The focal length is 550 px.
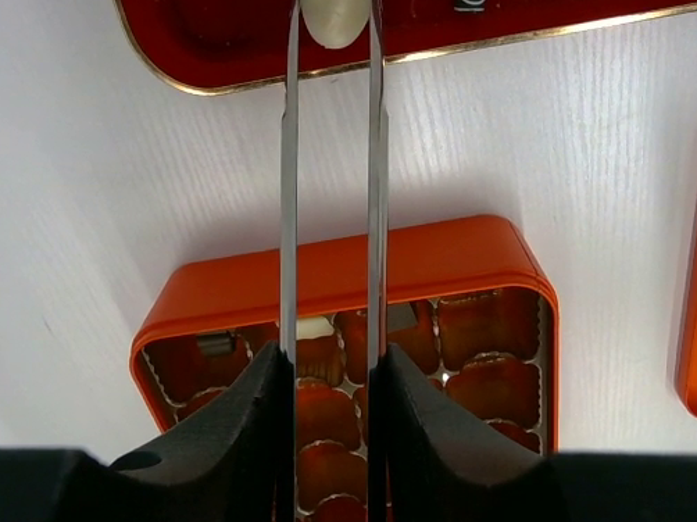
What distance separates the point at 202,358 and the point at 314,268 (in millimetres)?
78

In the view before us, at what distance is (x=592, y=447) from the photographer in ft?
1.09

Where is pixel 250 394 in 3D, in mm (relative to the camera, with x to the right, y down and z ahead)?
(-18, 25, 101)

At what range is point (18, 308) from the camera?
0.946 ft

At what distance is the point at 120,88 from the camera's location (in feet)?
0.76

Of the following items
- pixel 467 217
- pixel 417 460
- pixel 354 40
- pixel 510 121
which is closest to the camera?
pixel 417 460

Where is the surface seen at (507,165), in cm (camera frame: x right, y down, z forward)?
(7.1, -4.2, 24.6)

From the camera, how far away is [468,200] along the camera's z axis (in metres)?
0.25

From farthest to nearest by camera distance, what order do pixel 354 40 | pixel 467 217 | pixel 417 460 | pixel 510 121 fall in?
1. pixel 467 217
2. pixel 510 121
3. pixel 354 40
4. pixel 417 460

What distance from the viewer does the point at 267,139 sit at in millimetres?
242

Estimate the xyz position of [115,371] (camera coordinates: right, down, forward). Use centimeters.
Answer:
(-13.4, 6.4, 30.9)

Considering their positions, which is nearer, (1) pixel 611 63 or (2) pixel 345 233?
(1) pixel 611 63

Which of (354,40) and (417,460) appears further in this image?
(354,40)

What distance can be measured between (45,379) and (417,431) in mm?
299

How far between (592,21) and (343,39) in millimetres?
90

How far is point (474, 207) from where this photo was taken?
0.26 meters

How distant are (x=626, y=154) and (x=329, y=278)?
14.2 cm

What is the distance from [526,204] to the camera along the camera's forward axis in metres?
0.26

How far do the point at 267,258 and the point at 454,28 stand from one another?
0.419 feet

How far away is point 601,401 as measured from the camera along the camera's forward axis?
0.31 meters

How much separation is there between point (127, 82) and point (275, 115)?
6.3 centimetres

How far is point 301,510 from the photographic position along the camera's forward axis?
11.50 inches
